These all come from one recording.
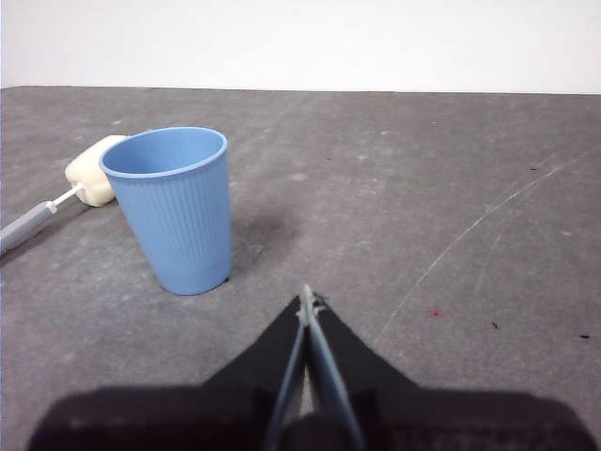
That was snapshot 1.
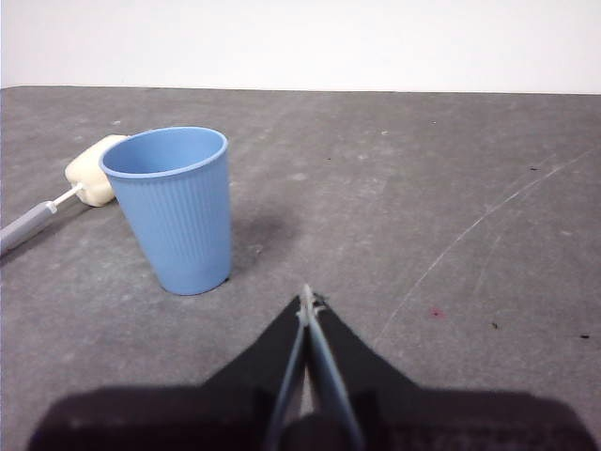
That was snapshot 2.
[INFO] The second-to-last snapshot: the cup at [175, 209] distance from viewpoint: 10.6 inches
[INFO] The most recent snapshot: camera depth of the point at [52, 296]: 12.8 inches
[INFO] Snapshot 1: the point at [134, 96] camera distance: 31.1 inches
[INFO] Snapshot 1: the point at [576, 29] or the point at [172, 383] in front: The point at [172, 383]
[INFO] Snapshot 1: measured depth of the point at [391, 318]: 11.3 inches
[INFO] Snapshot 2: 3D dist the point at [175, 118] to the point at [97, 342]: 18.0 inches
